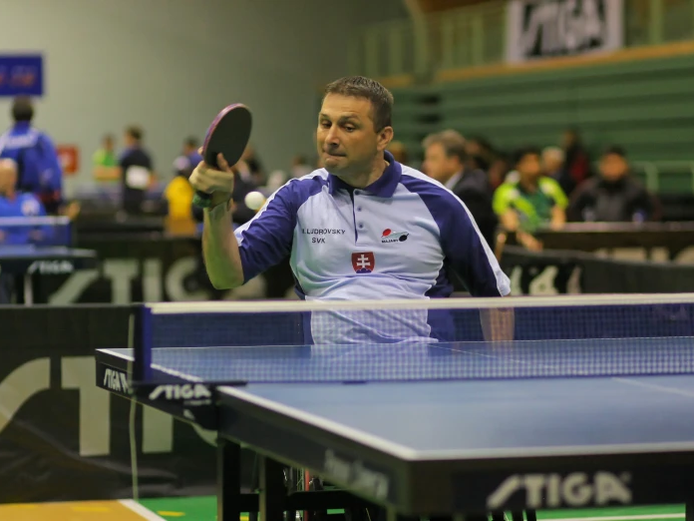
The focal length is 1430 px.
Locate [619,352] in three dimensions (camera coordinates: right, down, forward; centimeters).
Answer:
(73, 25, 382)

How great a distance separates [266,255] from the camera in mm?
4084

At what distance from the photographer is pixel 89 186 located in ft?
83.6

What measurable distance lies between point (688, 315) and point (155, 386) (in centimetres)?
323

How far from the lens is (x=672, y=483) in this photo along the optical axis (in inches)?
92.9

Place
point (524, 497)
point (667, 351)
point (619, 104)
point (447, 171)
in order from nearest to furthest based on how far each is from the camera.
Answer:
point (524, 497) → point (667, 351) → point (447, 171) → point (619, 104)

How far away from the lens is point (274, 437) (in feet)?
8.89

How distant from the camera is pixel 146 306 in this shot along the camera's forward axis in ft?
10.3

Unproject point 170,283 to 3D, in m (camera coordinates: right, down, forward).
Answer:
(-1.62, 0.21, 13.05)

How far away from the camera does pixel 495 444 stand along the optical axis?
7.97ft

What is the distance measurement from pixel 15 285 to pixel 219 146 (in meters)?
7.09

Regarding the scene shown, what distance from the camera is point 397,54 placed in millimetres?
25570

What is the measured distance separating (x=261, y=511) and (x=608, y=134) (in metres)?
17.5

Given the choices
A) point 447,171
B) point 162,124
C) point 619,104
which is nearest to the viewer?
point 447,171

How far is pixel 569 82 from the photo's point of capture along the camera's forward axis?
2071 centimetres

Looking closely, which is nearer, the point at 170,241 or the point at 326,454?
the point at 326,454

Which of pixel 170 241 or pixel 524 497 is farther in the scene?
pixel 170 241

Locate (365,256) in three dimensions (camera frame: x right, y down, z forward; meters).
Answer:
(0.05, -0.01, 4.03)

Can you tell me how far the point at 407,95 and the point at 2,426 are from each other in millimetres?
19599

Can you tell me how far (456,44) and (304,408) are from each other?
21547mm

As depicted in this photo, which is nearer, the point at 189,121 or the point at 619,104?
the point at 619,104

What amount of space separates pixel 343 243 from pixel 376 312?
0.22 metres

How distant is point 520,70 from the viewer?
71.2 feet
